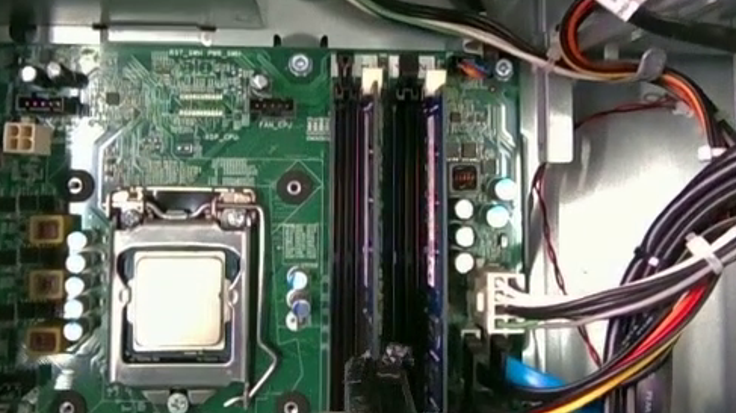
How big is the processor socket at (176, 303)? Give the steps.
Real size ≈ 3.3 cm
Endpoints: (176, 251), (176, 350)
Size in the image = 350 − 251 = 99 px
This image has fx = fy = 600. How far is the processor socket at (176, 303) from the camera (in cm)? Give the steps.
Depth = focal length × real size ÷ size in the image = 600 × 3.3 ÷ 99 = 20.0 cm
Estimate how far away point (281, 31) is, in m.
0.222
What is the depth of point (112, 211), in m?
0.202
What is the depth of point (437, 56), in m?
0.215
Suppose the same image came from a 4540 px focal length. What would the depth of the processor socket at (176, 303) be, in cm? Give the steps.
Depth = focal length × real size ÷ size in the image = 4540 × 3.3 ÷ 99 = 151.3 cm
